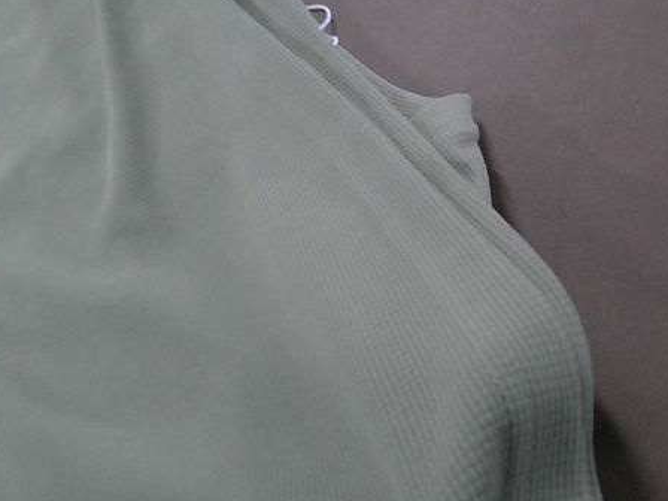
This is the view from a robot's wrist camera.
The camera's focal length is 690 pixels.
Not the pixel distance, the real one: how far is the spot at pixel column 439, row 462 from the spot at pixel column 603, row 442? Round it. Spell it out.
eight centimetres

What is the depth value of the spot at pixel column 439, row 462? Round it. Spell it out.
seventeen centimetres

Is it the spot at pixel column 46, row 63 or the spot at pixel column 285, row 415 that's farther from the camera?
the spot at pixel column 46, row 63

